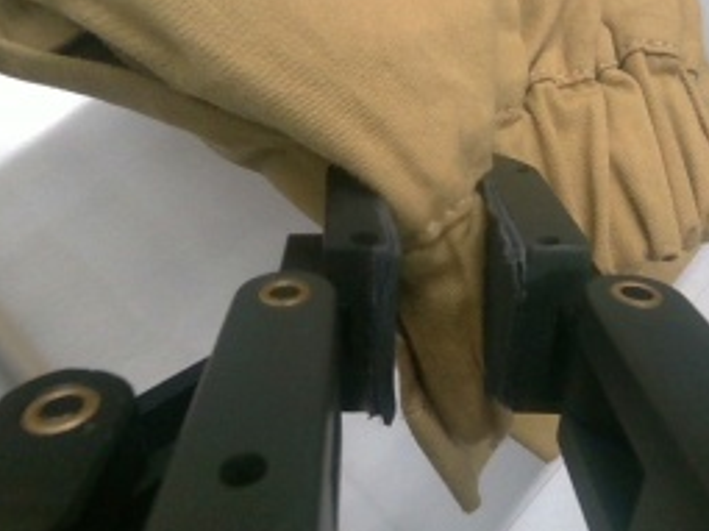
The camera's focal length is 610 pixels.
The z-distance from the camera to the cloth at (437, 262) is 3.8 inches.
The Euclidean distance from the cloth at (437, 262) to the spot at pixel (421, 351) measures 0.6 inches.
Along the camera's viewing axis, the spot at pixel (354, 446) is 8.2 inches out.
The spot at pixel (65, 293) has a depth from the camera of 8.7 inches.
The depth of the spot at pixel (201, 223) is 9.2 inches.
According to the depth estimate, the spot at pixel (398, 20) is 3.5 inches from the camera.
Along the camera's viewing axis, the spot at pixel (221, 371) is 2.5 inches out.
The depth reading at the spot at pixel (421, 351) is 3.8 inches.
